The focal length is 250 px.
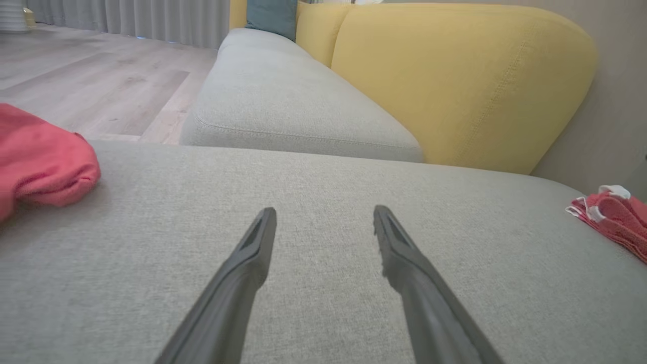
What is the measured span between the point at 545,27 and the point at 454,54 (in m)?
0.179

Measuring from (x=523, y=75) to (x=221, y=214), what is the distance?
0.626 metres

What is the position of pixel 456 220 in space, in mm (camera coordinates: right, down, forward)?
(141, 29, 261)

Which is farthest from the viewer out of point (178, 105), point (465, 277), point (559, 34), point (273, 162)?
point (178, 105)

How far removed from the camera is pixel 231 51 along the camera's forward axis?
1044 millimetres

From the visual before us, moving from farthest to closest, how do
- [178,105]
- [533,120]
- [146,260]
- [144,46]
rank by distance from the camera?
1. [144,46]
2. [178,105]
3. [533,120]
4. [146,260]

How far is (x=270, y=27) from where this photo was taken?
217.9 centimetres

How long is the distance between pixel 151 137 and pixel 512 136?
123.1cm

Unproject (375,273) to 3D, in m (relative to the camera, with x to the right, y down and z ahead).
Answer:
(0.038, 0.059, 0.181)

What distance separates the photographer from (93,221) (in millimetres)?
171

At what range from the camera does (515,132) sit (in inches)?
22.06

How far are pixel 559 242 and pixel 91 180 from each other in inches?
17.88

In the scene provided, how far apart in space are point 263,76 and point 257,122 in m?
0.287

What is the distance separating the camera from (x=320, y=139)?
0.514 meters

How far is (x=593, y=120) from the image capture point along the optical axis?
568 mm

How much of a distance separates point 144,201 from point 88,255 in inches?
2.32

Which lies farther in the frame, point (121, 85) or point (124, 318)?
point (121, 85)

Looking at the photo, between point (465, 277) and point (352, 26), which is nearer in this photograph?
point (465, 277)

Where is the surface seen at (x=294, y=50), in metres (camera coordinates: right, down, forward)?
(-0.175, -0.860, 1.472)

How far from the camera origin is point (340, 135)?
1.743 feet

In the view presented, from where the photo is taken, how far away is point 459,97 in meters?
0.576

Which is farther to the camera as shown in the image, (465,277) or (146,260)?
(465,277)

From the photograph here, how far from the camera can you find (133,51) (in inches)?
82.73
